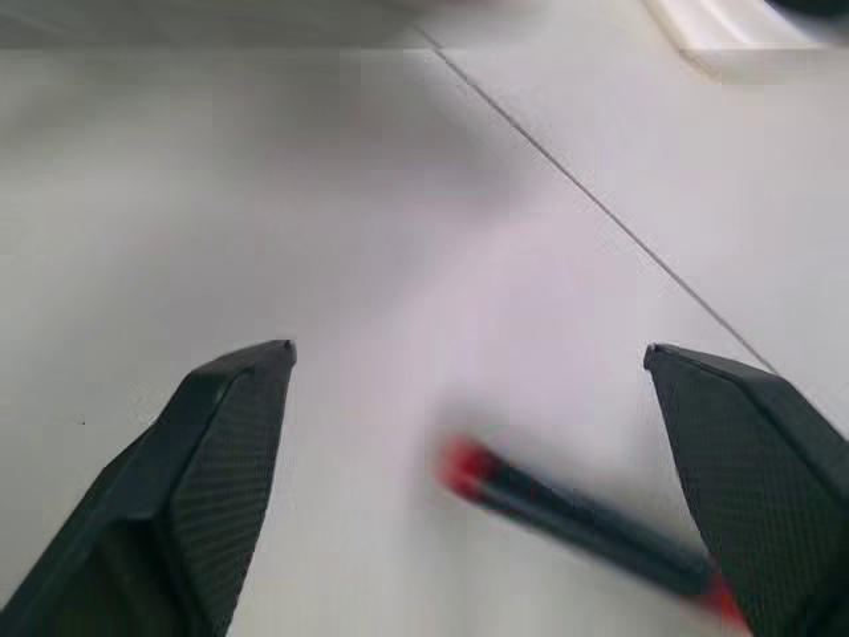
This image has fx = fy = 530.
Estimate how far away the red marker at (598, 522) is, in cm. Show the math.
Real size ≈ 1.6 cm
Endpoints: (585, 550), (607, 505)
Size in pixels = √((607 − 585)² + (550 − 505)²) = 50 px
Distance = focal length × real size / size in pixels = 530 × 1.6 / 50 = 17.0 cm
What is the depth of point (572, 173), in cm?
24.0
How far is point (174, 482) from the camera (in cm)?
5.8
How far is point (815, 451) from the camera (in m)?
0.061
